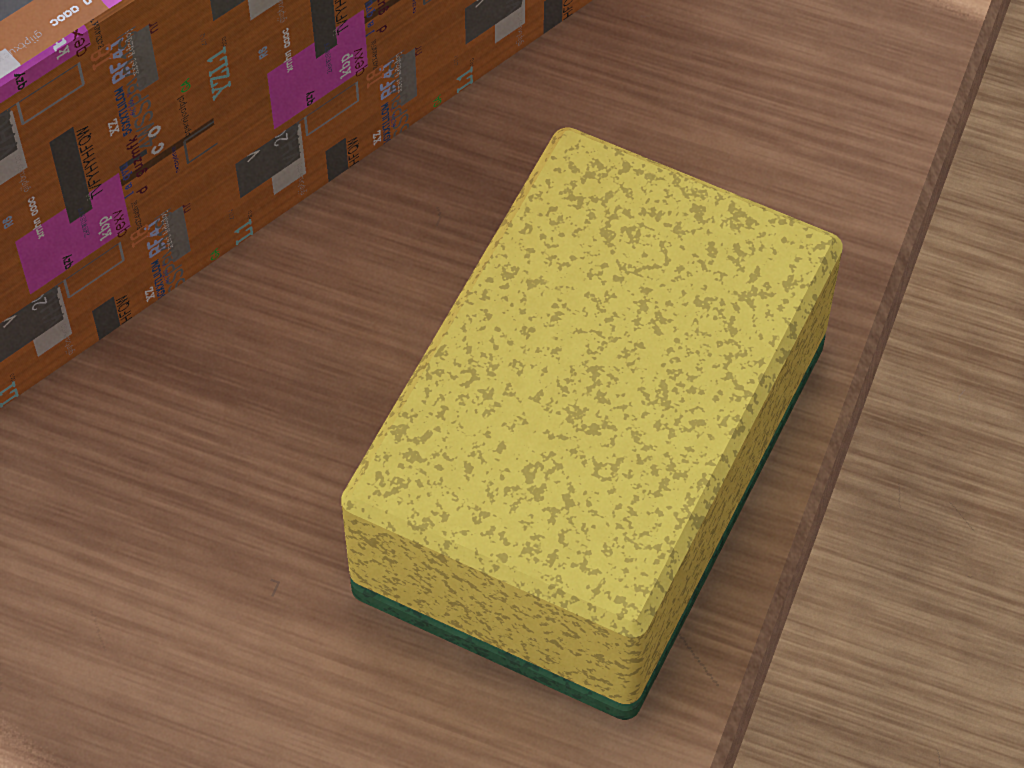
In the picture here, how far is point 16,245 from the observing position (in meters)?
0.483

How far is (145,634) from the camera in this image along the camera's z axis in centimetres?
49.6

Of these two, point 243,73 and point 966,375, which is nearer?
point 243,73

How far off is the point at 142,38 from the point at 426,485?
0.088m

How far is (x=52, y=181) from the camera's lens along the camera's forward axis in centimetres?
47.7

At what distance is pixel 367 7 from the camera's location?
507 mm

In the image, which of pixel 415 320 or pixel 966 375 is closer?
pixel 415 320

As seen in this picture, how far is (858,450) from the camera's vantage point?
54.51 inches

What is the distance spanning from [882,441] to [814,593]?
9.2cm

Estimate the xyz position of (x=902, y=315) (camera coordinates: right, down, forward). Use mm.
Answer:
(199, -35, 1423)

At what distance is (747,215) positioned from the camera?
0.495 meters

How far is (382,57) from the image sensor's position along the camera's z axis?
1.716 ft

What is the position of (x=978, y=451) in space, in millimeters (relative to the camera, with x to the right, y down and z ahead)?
(231, 33, 1384)

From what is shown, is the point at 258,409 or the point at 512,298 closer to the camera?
the point at 512,298

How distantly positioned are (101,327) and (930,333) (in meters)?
0.941

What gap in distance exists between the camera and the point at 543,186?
498mm

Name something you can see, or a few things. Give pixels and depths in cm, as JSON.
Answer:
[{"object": "sponge", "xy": [590, 420], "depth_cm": 47.4}]

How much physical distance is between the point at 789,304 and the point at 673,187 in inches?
1.23
